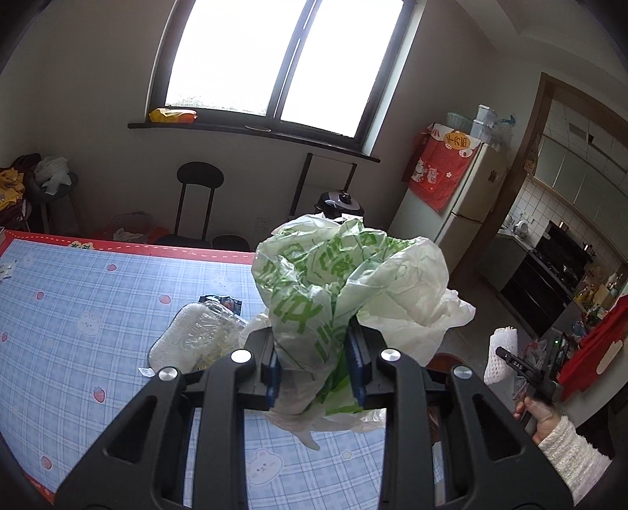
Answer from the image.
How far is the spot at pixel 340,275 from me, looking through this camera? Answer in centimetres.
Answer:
11.4
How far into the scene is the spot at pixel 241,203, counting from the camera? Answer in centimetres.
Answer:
140.6
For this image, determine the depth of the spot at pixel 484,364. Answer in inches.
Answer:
58.9
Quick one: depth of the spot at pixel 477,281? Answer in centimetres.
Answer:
270.9
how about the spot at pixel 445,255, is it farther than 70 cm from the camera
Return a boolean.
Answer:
True
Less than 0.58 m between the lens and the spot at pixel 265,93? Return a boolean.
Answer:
False
